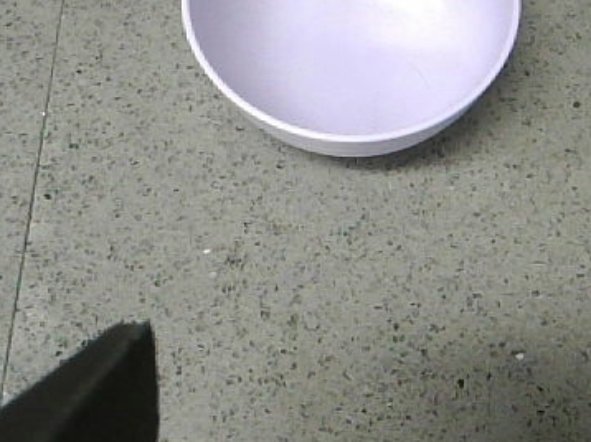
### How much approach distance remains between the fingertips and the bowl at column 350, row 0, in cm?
About 28.0 centimeters, forward only.

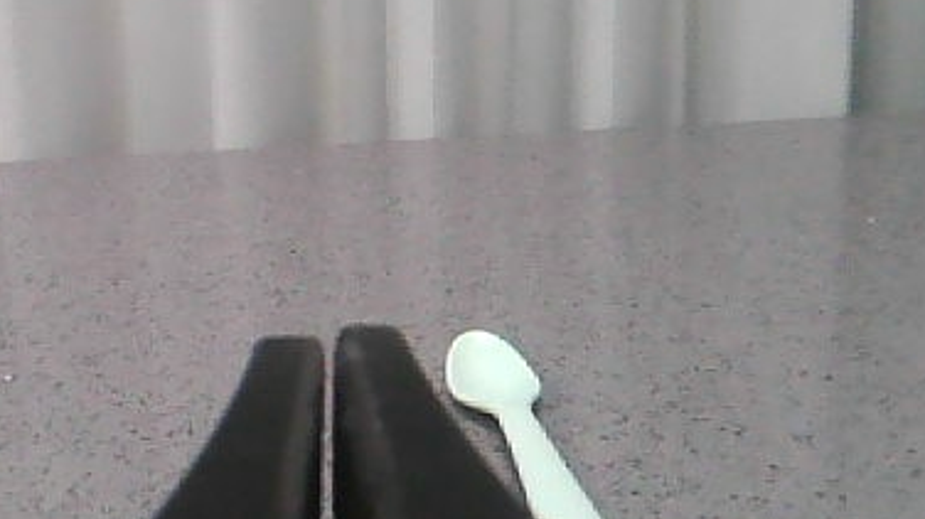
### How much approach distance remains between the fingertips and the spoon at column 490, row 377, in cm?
About 26.8 centimeters, forward only.

